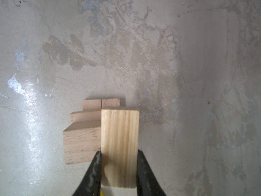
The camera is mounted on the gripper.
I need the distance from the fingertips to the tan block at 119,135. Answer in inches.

1

